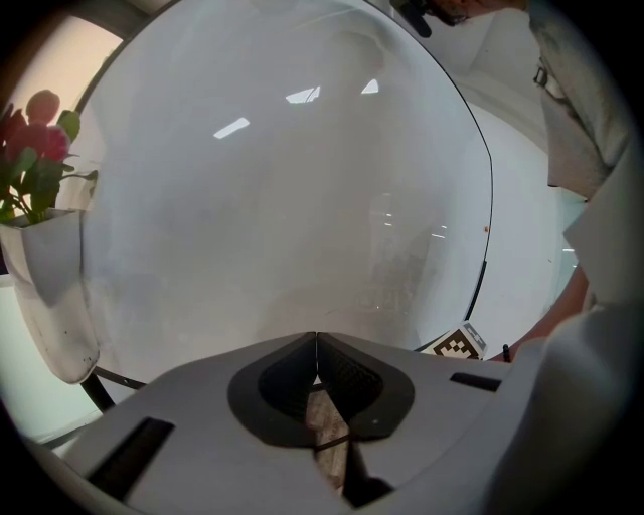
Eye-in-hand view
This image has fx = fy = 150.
the depth at the point at (319,344)? Roughly is fine. 10 centimetres
I want the one farther from the camera, the point at (271,343) or the point at (425,289). the point at (425,289)
Let me know the depth of the point at (383,317). Roughly is fine. 23 centimetres
Camera-to-point at (208,318) range? Roughly is fine. 12 centimetres
What's the camera's distance to the point at (224,234)? Roughly is fine. 11 centimetres
